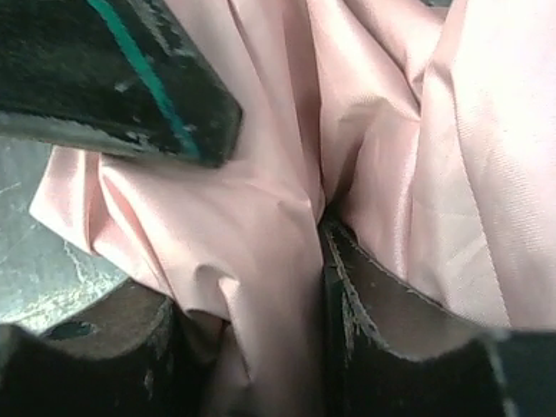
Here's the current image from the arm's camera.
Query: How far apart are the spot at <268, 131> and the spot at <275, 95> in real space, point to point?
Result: Approximately 8 millimetres.
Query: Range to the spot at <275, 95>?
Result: Its depth is about 105 millimetres.
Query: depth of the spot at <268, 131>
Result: It's roughly 102 millimetres from the lens.
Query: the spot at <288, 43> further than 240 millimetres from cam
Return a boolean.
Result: False
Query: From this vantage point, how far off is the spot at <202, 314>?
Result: It's roughly 97 millimetres from the lens.
